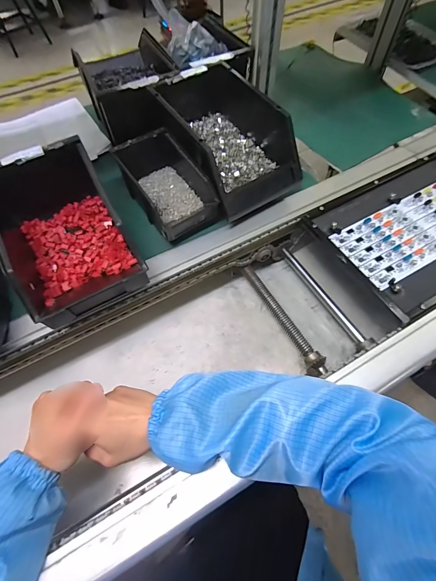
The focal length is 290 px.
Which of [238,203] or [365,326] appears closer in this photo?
[238,203]

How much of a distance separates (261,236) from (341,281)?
0.642 ft

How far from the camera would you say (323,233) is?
49.0cm

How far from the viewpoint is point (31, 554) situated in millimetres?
278

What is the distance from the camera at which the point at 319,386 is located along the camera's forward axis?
0.967 feet

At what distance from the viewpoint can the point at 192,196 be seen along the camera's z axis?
0.519 m

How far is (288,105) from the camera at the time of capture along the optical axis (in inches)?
26.38

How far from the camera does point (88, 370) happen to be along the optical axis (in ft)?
1.647

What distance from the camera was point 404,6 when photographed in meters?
0.621

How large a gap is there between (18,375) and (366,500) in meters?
0.528

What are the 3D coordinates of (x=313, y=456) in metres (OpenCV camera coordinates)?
(0.086, 0.149, 0.263)

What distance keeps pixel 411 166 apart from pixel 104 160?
58.8cm

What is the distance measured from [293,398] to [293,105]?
0.660 m

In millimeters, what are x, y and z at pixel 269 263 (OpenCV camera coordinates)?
(104, -55, 595)

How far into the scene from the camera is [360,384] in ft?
1.202

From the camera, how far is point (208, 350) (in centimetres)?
51.0

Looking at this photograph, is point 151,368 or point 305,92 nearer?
point 151,368

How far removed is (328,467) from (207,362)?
266 millimetres

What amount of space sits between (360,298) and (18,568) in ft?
1.881

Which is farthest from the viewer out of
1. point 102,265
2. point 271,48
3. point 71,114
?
point 71,114

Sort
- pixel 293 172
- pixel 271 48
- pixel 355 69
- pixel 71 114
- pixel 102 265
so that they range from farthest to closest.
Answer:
pixel 355 69, pixel 71 114, pixel 271 48, pixel 293 172, pixel 102 265

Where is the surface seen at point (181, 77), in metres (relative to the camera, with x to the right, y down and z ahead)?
(-0.062, -0.365, 0.502)

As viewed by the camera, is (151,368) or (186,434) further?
(151,368)
